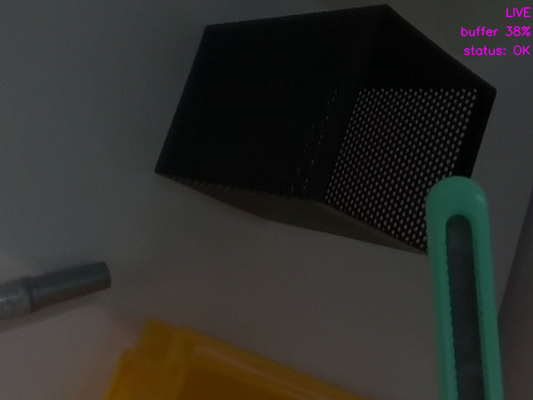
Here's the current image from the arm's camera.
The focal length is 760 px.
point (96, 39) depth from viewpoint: 307mm
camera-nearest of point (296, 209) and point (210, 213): Point (296, 209)
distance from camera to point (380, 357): 429mm
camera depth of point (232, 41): 315mm
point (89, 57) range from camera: 306mm
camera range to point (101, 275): 306mm
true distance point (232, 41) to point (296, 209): 80mm
